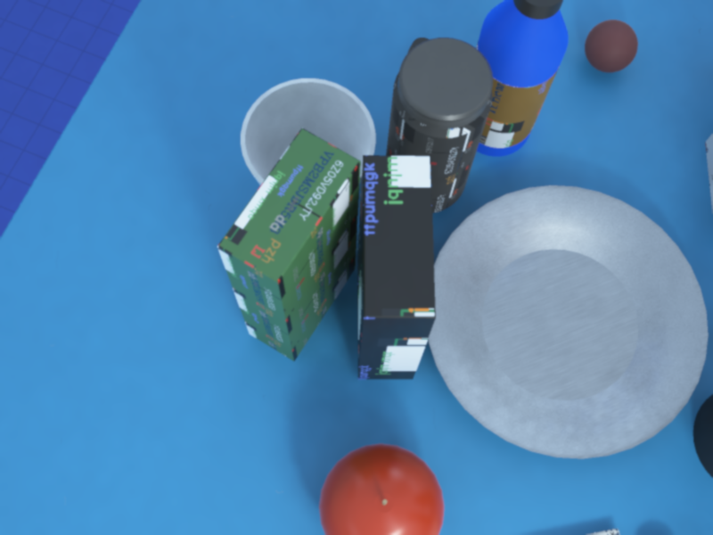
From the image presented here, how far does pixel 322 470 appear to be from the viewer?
0.616 meters

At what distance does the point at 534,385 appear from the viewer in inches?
24.93

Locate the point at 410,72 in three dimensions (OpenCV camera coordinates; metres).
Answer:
(0.032, -0.117, 0.548)

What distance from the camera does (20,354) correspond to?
638mm

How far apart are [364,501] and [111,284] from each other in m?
0.249

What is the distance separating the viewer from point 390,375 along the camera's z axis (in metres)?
0.625

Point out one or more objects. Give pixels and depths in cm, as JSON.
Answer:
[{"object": "ball", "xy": [610, 45], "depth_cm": 68.5}, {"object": "box", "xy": [395, 266], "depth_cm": 49.5}]

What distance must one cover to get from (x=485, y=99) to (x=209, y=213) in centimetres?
23.5

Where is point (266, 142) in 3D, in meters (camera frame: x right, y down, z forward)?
(-0.064, -0.089, 0.650)

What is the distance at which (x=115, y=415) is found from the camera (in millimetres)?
625

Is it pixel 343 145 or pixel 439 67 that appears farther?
pixel 343 145

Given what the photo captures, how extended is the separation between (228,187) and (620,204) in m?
0.287

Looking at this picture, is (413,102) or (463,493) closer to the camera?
(413,102)

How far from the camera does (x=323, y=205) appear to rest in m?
0.482

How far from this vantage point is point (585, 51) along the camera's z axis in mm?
703

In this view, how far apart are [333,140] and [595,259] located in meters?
0.210

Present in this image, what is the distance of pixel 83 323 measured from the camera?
646mm

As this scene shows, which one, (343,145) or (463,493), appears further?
(343,145)
